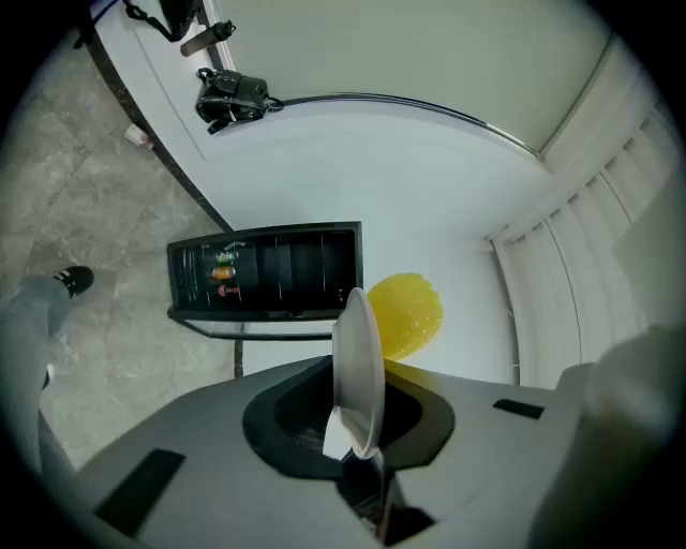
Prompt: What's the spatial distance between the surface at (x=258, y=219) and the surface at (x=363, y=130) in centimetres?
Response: 92 cm

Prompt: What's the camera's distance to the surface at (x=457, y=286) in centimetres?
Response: 145 cm

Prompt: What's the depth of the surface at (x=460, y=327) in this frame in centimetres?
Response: 133 cm

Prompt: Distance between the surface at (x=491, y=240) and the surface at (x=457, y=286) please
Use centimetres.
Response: 92 cm

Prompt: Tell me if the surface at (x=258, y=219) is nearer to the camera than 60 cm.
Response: no

